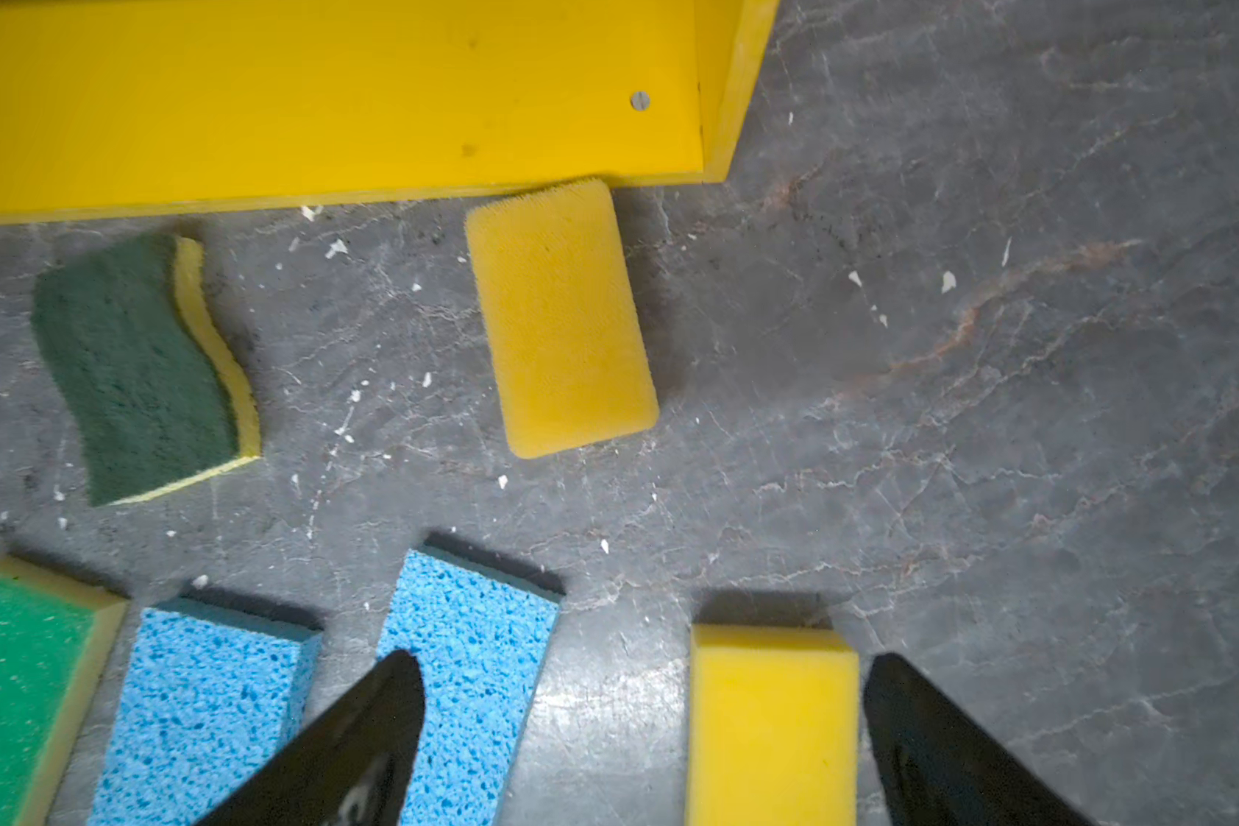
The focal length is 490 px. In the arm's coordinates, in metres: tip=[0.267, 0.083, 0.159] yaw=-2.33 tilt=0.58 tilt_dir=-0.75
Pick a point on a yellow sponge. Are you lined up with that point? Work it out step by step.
Yellow sponge: pixel (773, 721)
Going straight down, the gripper lands at: (657, 538)
Gap right in the image ≈ 0.051 m
Gap up in the image ≈ -0.066 m
Image right, in the arm's axes = (cos(yaw), sin(yaw)) = (cos(-2.33), sin(-2.33)) = (-0.688, -0.725)
Image up, in the arm's axes = (-sin(yaw), cos(yaw)) = (0.725, -0.688)
Move = gap right × image right + gap up × image up = 0.051 × (-0.688, -0.725) + (-0.066) × (0.725, -0.688) = (-0.083, 0.008) m
Goal = tip + move = (0.267, 0.083) + (-0.083, 0.008) = (0.184, 0.091) m
Length of the move = √((-0.083)² + 0.008²) = 0.083 m
Lined up (within 0.02 m)? 0.083 ≥ 0.02, so no
